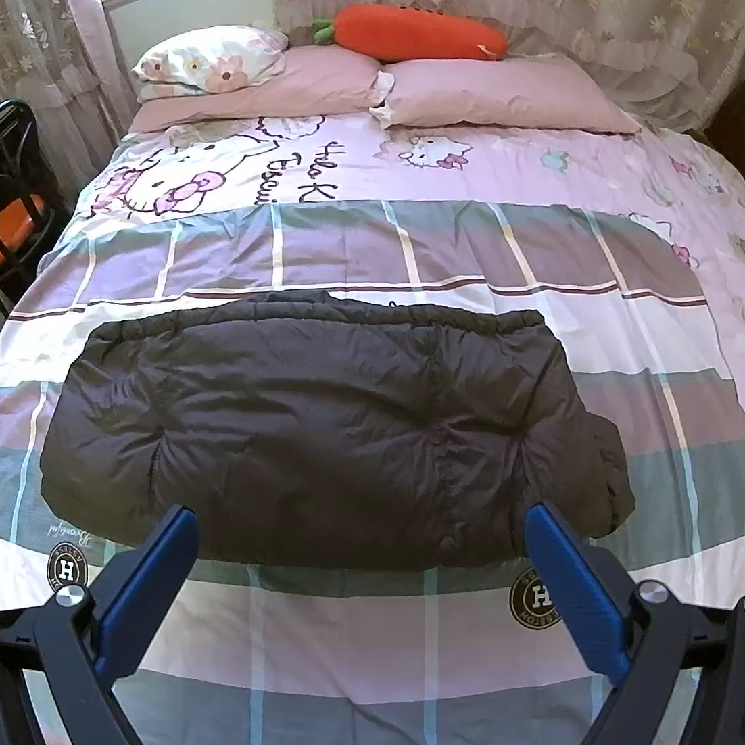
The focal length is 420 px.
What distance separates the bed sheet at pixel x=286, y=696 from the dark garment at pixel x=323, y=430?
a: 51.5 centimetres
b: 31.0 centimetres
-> b
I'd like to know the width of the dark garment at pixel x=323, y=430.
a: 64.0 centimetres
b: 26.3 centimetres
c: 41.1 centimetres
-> b
